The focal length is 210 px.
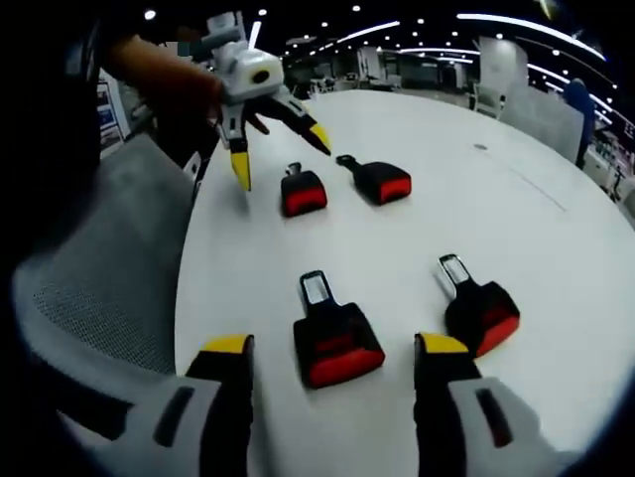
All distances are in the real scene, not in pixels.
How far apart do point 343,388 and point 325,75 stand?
6735 millimetres

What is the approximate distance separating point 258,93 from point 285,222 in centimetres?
18.0

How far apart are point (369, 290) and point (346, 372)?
7.2cm

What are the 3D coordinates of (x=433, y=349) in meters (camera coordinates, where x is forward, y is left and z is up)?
(0.080, -0.051, -0.050)

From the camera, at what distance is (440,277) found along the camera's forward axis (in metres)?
0.158

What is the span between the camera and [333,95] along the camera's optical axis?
3.721ft

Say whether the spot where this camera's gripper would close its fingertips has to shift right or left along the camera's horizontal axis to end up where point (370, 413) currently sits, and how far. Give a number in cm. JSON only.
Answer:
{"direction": "right", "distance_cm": 2.4}

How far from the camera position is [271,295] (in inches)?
6.75

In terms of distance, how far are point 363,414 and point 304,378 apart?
4.8 centimetres

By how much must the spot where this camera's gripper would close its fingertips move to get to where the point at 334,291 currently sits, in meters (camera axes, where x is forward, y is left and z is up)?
(0.040, -0.004, 0.023)

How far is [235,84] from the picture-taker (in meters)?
0.179

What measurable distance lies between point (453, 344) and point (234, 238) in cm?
23.4

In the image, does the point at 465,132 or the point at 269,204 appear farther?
the point at 465,132

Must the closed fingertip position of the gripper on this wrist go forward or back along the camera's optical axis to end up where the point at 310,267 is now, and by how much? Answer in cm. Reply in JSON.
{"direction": "forward", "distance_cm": 6.1}

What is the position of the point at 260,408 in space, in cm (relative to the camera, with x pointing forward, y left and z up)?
(10.5, 4.4, -11.3)

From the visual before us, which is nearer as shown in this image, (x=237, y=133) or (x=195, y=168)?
(x=237, y=133)

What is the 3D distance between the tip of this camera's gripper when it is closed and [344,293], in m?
0.045

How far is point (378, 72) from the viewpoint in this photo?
4.069 meters

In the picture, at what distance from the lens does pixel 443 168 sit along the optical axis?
285mm

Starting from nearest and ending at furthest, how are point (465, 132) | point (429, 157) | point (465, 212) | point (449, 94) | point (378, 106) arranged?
point (465, 212) → point (429, 157) → point (465, 132) → point (378, 106) → point (449, 94)

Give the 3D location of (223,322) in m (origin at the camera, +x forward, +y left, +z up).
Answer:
(0.157, 0.087, -0.068)

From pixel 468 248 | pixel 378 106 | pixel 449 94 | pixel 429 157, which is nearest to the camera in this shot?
pixel 468 248

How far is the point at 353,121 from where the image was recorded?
0.534 m

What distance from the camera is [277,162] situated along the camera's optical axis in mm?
374

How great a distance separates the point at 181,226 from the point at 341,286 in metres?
0.283

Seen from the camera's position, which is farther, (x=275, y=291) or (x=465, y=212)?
(x=465, y=212)

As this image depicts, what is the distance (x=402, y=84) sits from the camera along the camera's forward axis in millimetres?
4177
